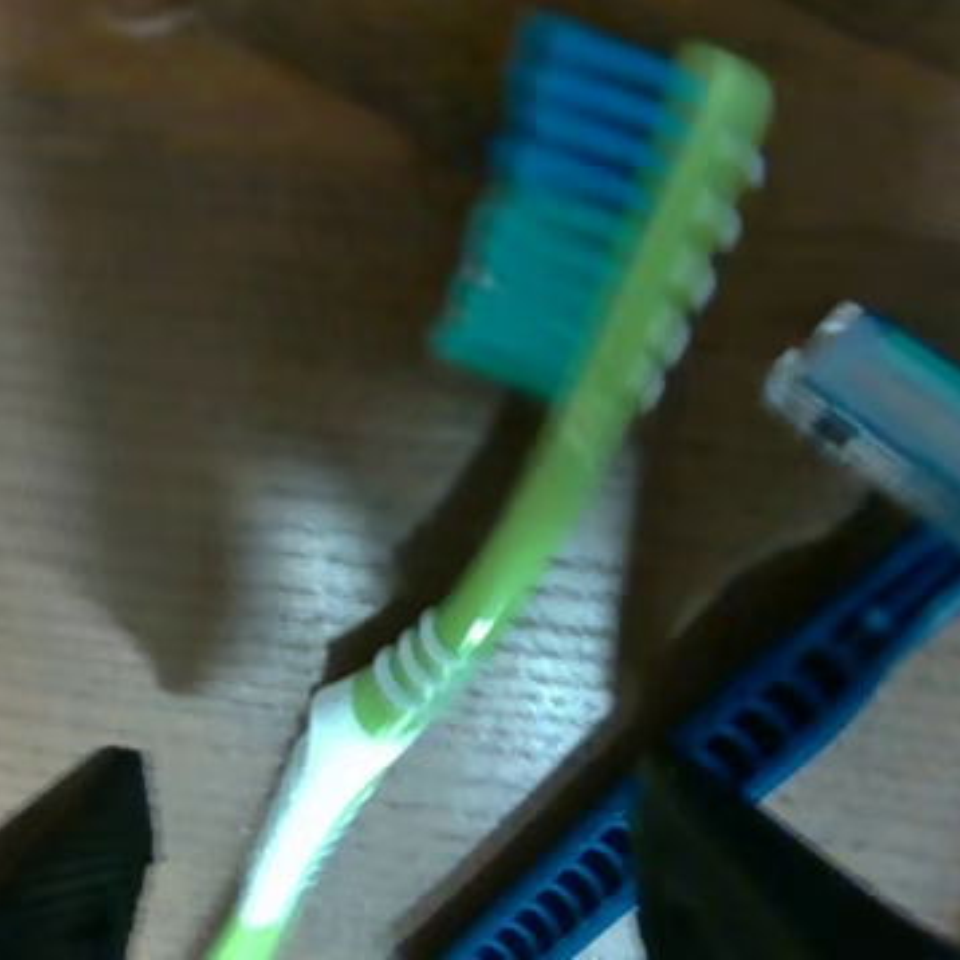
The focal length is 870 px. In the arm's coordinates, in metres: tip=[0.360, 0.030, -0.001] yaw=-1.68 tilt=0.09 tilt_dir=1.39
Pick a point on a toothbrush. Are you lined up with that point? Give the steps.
Toothbrush: at (628, 159)
Where the gripper would land: (370, 727)
Gap right in the picture ≈ 0.020 m
Gap up in the picture ≈ 0.065 m
Picture right, in the arm's axes = (cos(yaw), sin(yaw)) = (cos(-1.68), sin(-1.68)) = (-0.109, -0.994)
Picture up, in the arm's axes = (-sin(yaw), cos(yaw)) = (0.994, -0.109)
Move = gap right * picture right + gap up * picture up = 0.020 * (-0.109, -0.994) + 0.065 * (0.994, -0.109) = (0.062, -0.027) m
Goal = tip + move = (0.360, 0.030) + (0.062, -0.027) = (0.422, 0.003) m
Length of the move = sqrt(0.062^2 + (-0.027)^2) = 0.068 m
Lined up (within 0.02 m)? 0.068 >= 0.02, so no
